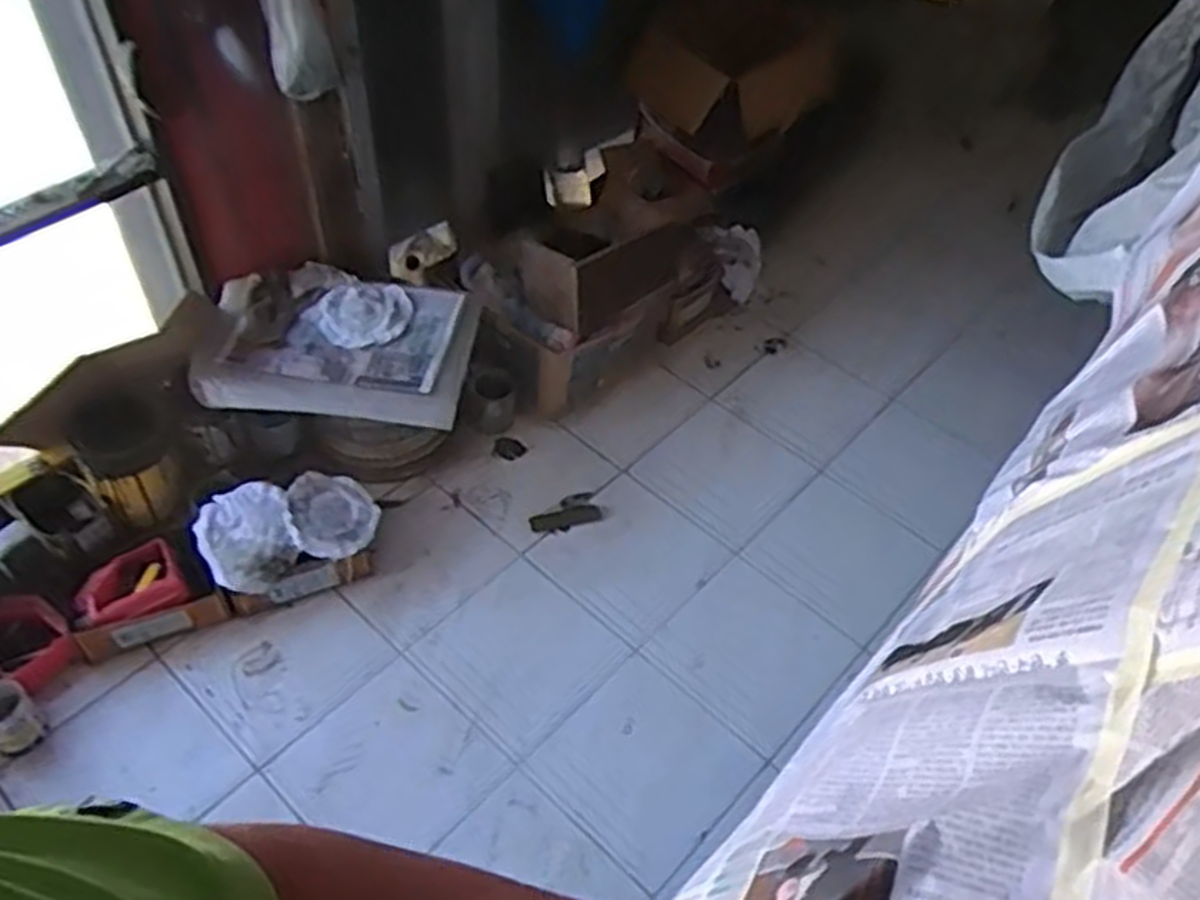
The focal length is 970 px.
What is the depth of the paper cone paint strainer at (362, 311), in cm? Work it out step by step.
Edges: (313, 323), (414, 306)
Physical span ≈ 18.2 cm
Span in the image = √((414 − 313)² + (323 − 306)²) = 102 px
Distance = focal length × physical span / span in the image = 970 × 18.2 / 102 = 173.1 cm
